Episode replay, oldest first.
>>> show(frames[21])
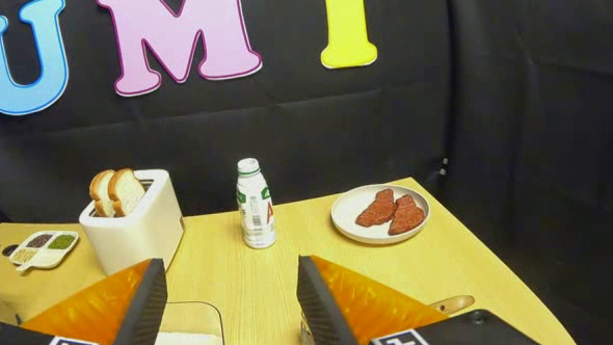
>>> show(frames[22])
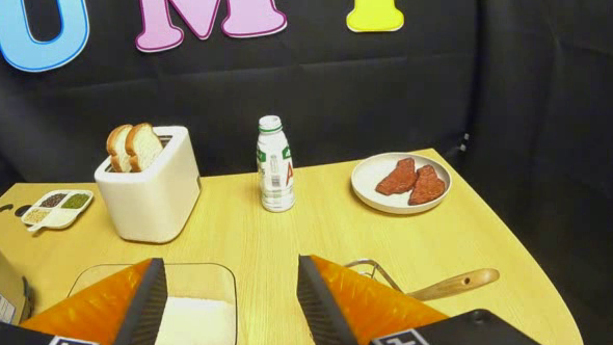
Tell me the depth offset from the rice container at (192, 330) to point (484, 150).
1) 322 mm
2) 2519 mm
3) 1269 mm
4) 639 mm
4
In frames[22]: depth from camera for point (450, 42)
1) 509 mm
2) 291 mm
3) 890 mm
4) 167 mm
3
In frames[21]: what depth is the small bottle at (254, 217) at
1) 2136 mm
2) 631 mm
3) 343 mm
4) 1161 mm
2
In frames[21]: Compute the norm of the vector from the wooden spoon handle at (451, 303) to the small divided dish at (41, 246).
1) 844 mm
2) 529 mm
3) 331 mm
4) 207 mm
1
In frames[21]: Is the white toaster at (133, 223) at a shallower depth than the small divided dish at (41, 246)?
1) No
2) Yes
2
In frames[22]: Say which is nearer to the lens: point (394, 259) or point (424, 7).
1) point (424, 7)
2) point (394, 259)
2
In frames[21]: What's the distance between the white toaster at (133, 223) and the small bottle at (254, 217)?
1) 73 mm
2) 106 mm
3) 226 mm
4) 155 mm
3
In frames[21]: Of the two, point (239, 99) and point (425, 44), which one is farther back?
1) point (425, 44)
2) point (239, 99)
1
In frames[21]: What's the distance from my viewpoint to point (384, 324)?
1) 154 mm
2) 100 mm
2
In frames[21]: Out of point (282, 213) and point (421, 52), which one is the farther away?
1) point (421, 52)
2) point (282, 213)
1
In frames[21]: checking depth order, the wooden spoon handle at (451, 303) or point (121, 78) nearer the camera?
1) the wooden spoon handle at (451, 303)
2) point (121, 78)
1
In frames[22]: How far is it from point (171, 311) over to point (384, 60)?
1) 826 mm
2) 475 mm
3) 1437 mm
1
